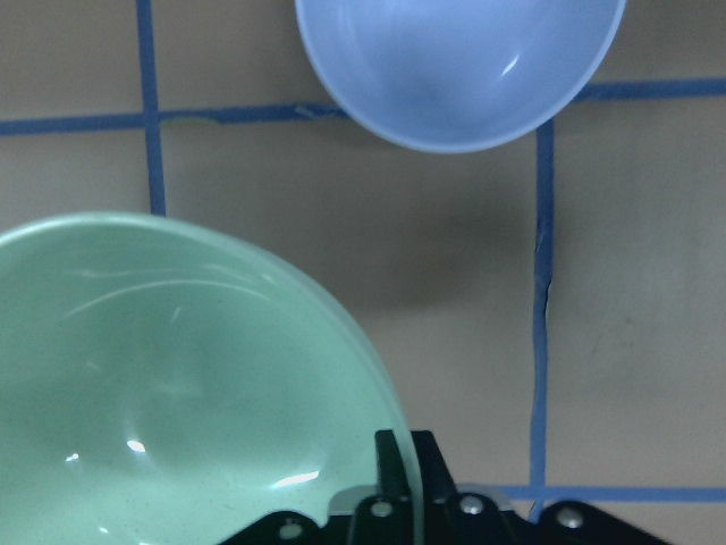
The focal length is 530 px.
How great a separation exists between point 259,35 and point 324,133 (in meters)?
0.070

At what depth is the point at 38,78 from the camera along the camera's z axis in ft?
1.089

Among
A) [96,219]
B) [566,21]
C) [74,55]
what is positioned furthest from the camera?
[74,55]

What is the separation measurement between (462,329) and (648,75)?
0.588 feet

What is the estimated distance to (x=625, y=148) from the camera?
0.301 metres

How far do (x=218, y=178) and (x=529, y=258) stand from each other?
19.6cm

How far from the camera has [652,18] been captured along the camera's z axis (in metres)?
0.292

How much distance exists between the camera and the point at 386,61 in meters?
0.300

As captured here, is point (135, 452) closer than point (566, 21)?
Yes

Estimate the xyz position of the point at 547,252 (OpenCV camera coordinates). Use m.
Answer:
(0.108, -0.013, 0.314)

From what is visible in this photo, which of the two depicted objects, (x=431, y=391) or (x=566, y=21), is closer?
(x=566, y=21)

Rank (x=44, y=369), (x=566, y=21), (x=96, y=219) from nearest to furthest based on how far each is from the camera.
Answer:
(x=96, y=219)
(x=44, y=369)
(x=566, y=21)

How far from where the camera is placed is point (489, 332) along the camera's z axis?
0.323 m

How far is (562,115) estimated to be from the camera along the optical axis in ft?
0.999

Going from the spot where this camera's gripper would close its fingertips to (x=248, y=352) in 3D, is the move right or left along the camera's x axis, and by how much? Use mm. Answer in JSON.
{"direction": "left", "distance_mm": 55}

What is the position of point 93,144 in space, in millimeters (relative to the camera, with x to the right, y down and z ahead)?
(-173, -82, 334)

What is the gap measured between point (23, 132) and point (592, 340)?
1.251 feet

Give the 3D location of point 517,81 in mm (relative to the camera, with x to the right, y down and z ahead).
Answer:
(83, -106, 287)

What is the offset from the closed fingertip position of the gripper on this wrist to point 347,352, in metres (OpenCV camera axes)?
(-0.019, -0.031, 0.021)

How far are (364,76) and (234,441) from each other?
0.680 ft

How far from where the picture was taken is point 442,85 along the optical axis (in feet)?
0.981

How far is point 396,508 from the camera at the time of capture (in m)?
0.114

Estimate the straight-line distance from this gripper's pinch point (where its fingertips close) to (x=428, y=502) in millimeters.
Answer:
40

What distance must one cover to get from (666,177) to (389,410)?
9.19 inches

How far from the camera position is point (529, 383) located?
0.325 metres

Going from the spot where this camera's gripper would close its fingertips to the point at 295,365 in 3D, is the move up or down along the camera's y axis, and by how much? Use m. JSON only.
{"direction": "up", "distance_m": 0.025}
